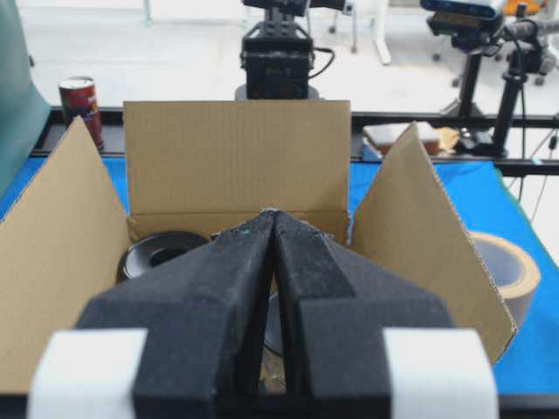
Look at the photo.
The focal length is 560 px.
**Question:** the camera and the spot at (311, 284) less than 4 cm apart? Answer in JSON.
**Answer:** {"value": false}

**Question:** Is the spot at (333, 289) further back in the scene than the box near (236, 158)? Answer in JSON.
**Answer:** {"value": false}

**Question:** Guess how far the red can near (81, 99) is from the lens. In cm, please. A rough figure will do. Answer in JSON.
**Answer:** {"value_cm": 71}

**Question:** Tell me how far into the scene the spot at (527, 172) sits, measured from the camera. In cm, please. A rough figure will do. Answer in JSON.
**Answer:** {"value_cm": 73}

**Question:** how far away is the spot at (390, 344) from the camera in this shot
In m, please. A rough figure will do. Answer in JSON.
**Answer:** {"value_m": 0.07}

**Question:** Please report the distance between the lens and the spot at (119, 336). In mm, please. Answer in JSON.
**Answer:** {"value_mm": 69}

